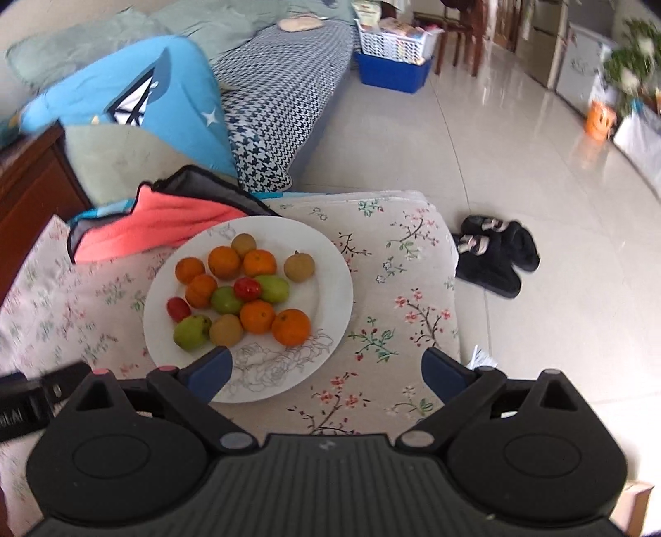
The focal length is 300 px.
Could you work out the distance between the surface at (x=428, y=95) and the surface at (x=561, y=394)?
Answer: ~69.0 inches.
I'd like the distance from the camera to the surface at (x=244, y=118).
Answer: ~18.2 inches.
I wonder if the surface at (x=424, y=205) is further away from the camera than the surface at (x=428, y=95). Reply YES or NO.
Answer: NO.
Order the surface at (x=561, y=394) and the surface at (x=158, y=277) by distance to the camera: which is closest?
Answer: The surface at (x=561, y=394).
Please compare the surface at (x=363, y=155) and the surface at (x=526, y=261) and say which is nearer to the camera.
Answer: The surface at (x=526, y=261).
